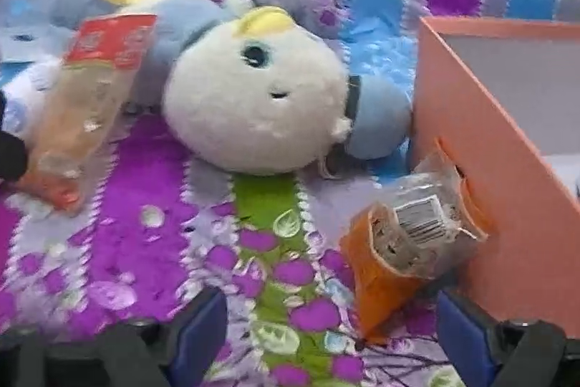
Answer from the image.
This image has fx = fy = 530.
I want the one farther from the camera, the orange-rimmed box or the plush doll near (253, 90).
=> orange-rimmed box
Grasp planning: width of the orange-red snack packet near (424, 226) (centimetres)? Number only.
=> 5.3
Could you tell me how long the orange-red snack packet near (424, 226) is in the real world (centimetres)? Number only.
=> 8.4
Camera distance of the orange-red snack packet near (424, 226) (centimetres)? Number only.
=> 26.2
I need the actual distance from the orange-rimmed box near (528, 103) to the plush doll near (253, 90), not the on-screen one. (Unit: centimetres) Number only.
=> 22.0
